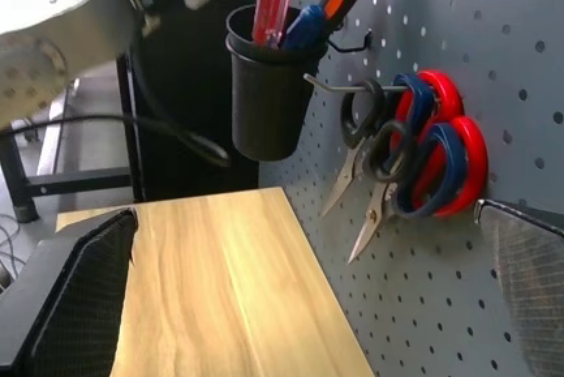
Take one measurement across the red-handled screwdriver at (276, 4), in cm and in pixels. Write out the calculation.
Physical size ≈ 2.1 cm
Edge pixels: (257, 1), (288, 6)
Size in the image = √((288 − 257)² + (6 − 1)²) = 31 px
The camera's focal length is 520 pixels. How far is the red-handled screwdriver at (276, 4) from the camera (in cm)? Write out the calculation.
Depth = focal length × physical size / size in the image = 520 × 2.1 / 31 = 35.2 cm
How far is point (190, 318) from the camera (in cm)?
49.3
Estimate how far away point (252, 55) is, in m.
0.367
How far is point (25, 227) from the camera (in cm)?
153.6
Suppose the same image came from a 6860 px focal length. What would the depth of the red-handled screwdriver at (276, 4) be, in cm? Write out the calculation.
Depth = focal length × physical size / size in the image = 6860 × 2.1 / 31 = 464.7 cm
